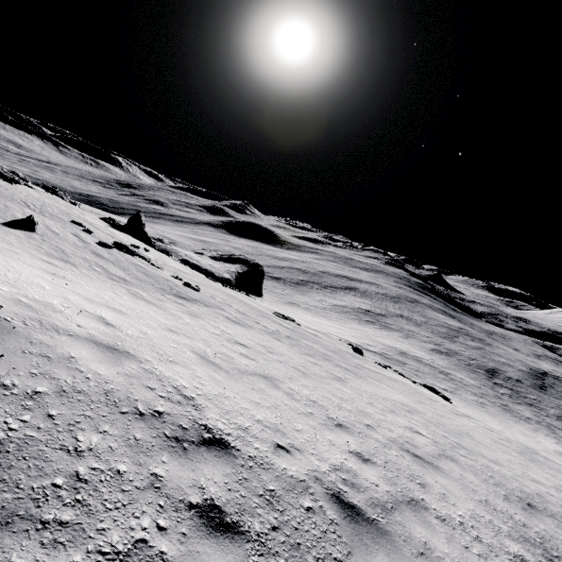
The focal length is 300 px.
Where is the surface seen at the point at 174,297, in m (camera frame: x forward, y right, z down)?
(12.25, -4.30, 0.69)

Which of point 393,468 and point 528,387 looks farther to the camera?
point 528,387

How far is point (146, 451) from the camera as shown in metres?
3.38

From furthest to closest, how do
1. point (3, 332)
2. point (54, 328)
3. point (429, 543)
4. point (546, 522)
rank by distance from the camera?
point (546, 522)
point (429, 543)
point (54, 328)
point (3, 332)

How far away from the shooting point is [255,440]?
4.74 metres

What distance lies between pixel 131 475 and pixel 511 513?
8.96 meters

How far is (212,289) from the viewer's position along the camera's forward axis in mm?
19055

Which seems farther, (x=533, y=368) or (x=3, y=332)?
(x=533, y=368)

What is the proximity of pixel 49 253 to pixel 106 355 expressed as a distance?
262 inches

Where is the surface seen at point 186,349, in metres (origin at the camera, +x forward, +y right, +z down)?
(6.93, -2.16, 1.60)

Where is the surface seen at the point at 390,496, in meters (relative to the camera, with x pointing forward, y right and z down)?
(5.47, 2.04, 4.01)

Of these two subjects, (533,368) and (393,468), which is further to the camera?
(533,368)

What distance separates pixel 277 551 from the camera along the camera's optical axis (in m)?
3.19

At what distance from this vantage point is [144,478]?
10.1 feet

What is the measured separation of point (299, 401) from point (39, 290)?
235 inches

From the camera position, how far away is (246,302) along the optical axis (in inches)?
818

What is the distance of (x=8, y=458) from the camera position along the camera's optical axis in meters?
2.55

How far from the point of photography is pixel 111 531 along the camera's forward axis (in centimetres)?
249

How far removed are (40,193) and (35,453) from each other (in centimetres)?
2316

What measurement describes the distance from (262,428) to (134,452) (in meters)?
2.53

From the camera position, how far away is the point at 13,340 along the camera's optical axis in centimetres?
370

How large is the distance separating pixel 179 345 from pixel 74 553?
4829 mm

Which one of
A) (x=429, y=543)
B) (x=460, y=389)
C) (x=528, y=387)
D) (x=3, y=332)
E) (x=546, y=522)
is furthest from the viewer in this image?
(x=528, y=387)
